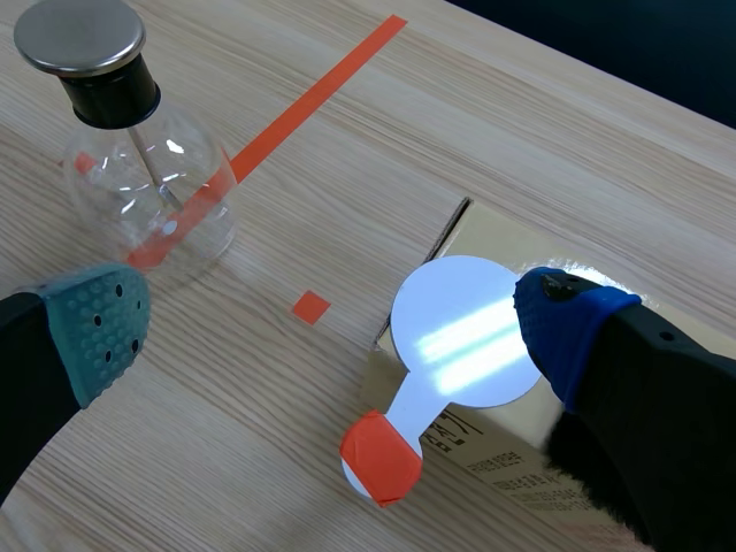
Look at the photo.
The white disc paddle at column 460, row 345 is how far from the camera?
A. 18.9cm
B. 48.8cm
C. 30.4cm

A.

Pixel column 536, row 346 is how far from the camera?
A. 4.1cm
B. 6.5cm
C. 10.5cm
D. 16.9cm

C.

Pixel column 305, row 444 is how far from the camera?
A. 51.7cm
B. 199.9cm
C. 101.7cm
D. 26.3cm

D.

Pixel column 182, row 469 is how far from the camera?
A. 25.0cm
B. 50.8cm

A.

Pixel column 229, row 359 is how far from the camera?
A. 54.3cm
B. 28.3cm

B.

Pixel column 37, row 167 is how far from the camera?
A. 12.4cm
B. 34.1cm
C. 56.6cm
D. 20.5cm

B.

